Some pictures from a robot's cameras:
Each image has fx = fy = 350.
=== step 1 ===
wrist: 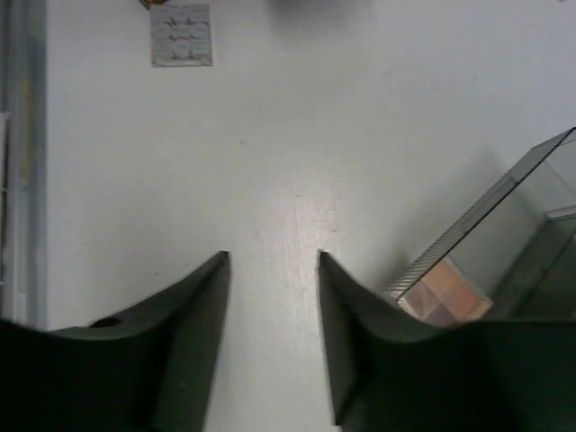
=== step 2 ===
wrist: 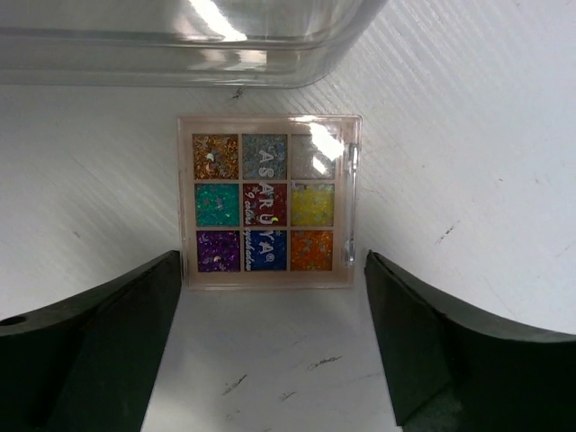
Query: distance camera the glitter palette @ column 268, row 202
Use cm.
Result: 13.8 cm
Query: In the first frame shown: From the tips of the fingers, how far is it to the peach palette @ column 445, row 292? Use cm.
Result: 23.2 cm
